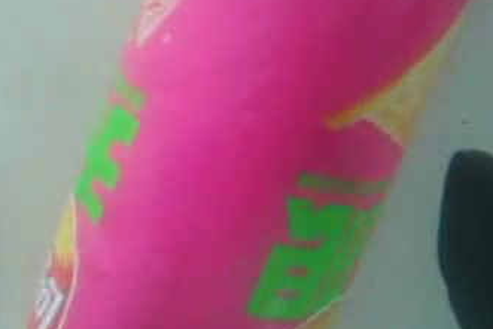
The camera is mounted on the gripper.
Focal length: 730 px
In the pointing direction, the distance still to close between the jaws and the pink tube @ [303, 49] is 0.009 meters.
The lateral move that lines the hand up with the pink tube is 0.013 meters to the right.
